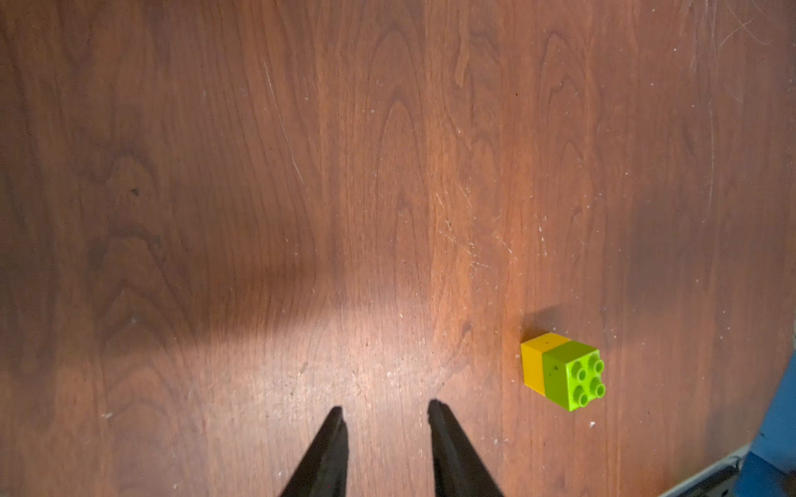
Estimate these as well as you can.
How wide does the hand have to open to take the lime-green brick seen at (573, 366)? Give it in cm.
3.8 cm
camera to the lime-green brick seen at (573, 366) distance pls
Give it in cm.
18.4 cm
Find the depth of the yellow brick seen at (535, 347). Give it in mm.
202 mm
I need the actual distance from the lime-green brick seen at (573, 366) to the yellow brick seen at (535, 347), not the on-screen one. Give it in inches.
1.0 in
